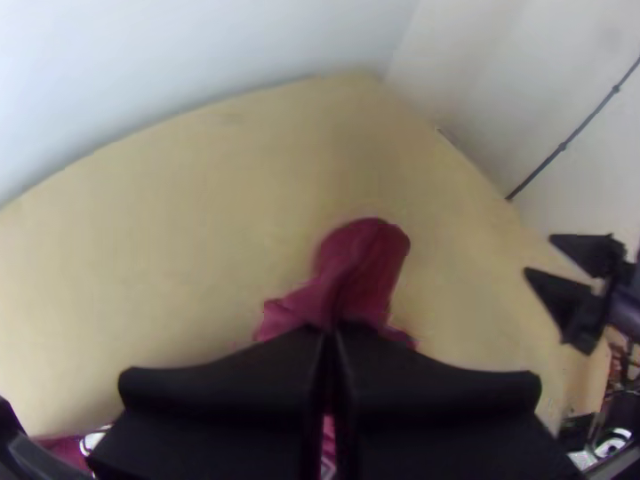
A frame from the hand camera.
which nearer the surface at (x=254, y=127) vs the surface at (x=84, y=368): The surface at (x=84, y=368).
lens-to-surface at (x=228, y=348) distance: 23.0 centimetres.
the surface at (x=465, y=210) depth estimate: 40.3 centimetres.
the surface at (x=292, y=155) distance from the surface at (x=84, y=368): 31.9 centimetres.
the surface at (x=219, y=234) distance from viewpoint: 28.1 centimetres.
